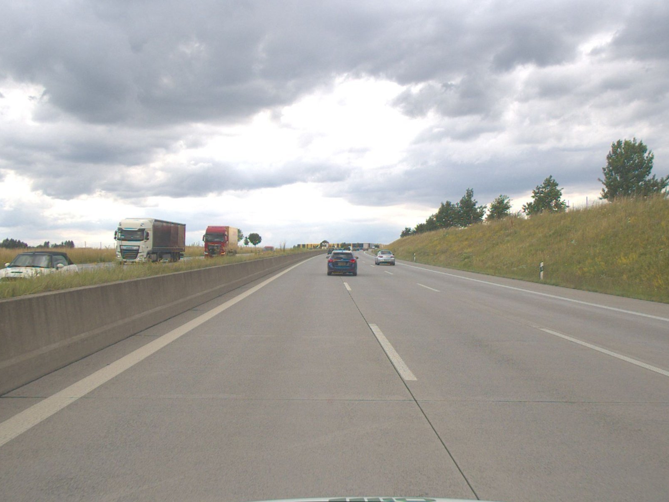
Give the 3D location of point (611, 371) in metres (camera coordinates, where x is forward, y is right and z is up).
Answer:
(8.82, 3.65, -1.50)

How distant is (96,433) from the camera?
561 centimetres

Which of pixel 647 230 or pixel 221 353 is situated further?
pixel 647 230

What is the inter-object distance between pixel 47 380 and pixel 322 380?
3.15 meters

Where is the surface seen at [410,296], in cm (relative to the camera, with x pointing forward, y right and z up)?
(2290, 257, -146)

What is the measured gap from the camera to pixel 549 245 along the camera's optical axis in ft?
174

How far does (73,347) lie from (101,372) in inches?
37.0

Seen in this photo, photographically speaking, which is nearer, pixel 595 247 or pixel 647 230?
pixel 647 230

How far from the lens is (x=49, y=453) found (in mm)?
5071

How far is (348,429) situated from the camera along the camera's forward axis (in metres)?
5.80

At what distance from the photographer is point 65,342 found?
8.87m

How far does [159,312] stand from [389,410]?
8.43 metres

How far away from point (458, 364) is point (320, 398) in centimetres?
285

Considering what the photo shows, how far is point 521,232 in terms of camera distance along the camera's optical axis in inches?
2787

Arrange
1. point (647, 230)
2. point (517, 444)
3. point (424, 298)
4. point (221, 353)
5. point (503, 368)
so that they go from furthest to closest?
point (647, 230), point (424, 298), point (221, 353), point (503, 368), point (517, 444)

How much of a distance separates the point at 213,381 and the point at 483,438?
348cm

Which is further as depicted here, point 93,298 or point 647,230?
point 647,230

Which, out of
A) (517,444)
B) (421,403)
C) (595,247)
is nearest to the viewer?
(517,444)

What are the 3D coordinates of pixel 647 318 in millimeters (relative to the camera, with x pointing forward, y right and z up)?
(16146, 7527, -1549)

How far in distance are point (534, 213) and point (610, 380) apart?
71516mm

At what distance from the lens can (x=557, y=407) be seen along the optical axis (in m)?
6.73

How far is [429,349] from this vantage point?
34.5 ft

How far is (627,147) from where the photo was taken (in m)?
63.5
